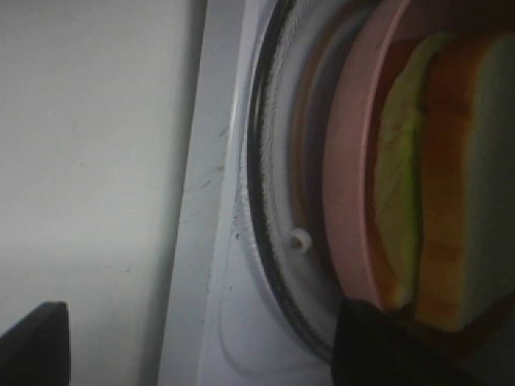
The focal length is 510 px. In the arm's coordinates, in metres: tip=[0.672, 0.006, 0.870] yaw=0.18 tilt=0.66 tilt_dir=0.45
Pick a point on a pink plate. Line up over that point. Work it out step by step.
Pink plate: pixel (423, 7)
Going straight down, the gripper lands at: (19, 230)
Error right in the picture ≈ 0.190 m
Error up in the picture ≈ 0.102 m
Picture right, in the arm's axes = (cos(yaw), sin(yaw)) = (cos(0.18), sin(0.18)) = (0.984, 0.179)
Picture up, in the arm's axes = (-sin(yaw), cos(yaw)) = (-0.179, 0.984)
Move = error right × picture right + error up × picture up = 0.190 × (0.984, 0.179) + 0.102 × (-0.179, 0.984) = (0.169, 0.134) m
Goal = tip + move = (0.672, 0.006) + (0.169, 0.134) = (0.841, 0.140) m
Distance to move = √(0.169² + 0.134²) = 0.216 m
Already lined up (within 0.02 m)? 0.216 ≥ 0.02, so no
